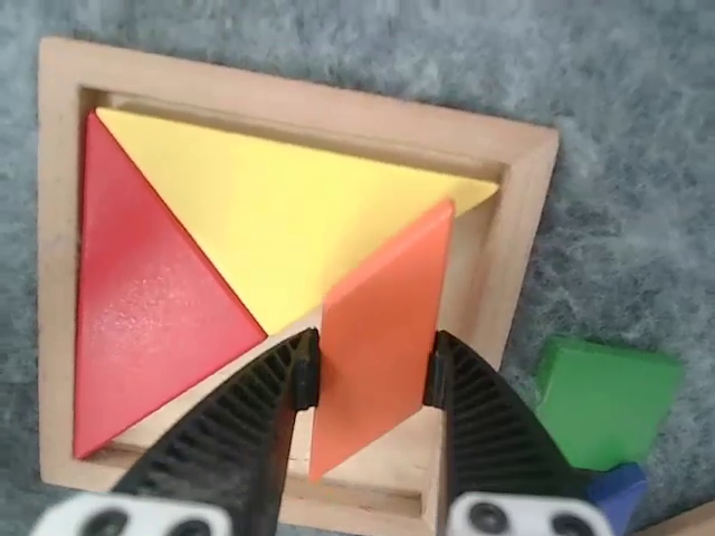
What's the range from the camera to the orange parallelogram at (x=380, y=335)? (Unit: cm) No need to be exact.
Answer: 12 centimeters
Work out how far the square wooden tray at (x=292, y=97) is from the camera's viewpoint. (Unit: cm) No need to be exact.
Answer: 12 centimeters
Find the distance between the red triangle at (x=140, y=290) and the camera. (Unit: cm) No need to be exact.
Answer: 14 centimeters
How far does the camera sit from pixel (x=351, y=476)? (Unit: cm) No need to be exact.
Answer: 16 centimeters
